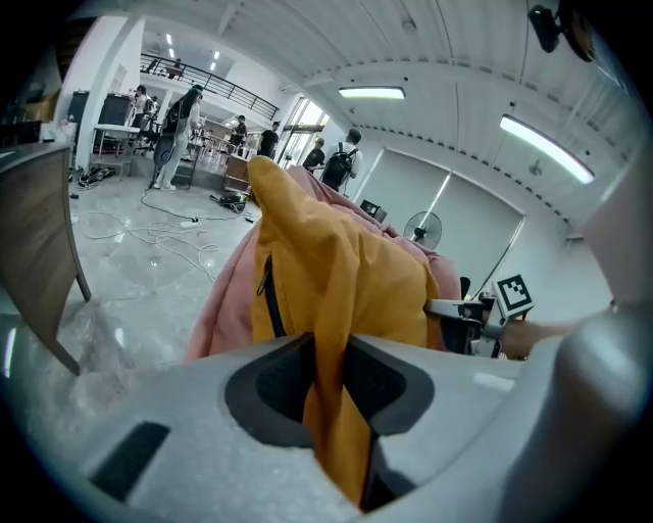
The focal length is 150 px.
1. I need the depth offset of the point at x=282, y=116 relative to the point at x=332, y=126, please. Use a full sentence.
Taking the point at x=332, y=126 as the reference, the point at x=282, y=116 is farther away by 1.50 m.
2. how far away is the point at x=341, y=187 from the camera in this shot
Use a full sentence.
The photo places the point at x=341, y=187 at a depth of 2.01 m.
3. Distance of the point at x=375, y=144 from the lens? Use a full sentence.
Relative to the camera, the point at x=375, y=144 sits at a depth of 3.29 m.
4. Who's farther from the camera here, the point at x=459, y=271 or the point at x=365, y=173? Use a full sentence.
Ranking the point at x=459, y=271 and the point at x=365, y=173 by depth, the farther comes out as the point at x=365, y=173.
